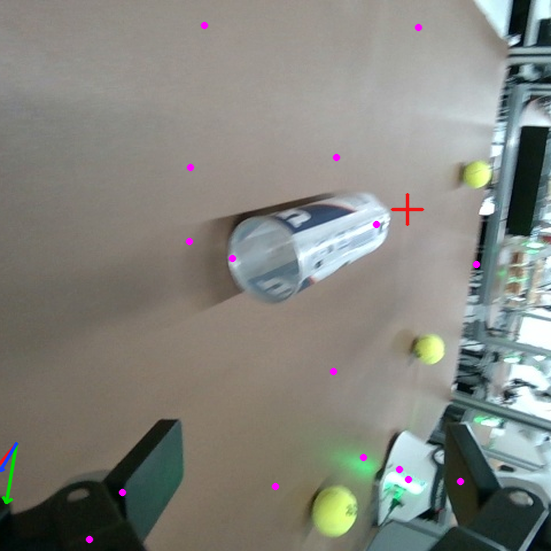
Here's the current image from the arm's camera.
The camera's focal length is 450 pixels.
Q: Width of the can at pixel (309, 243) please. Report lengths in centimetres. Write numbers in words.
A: seven centimetres
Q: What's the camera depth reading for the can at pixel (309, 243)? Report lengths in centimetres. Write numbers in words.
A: thirty-eight centimetres
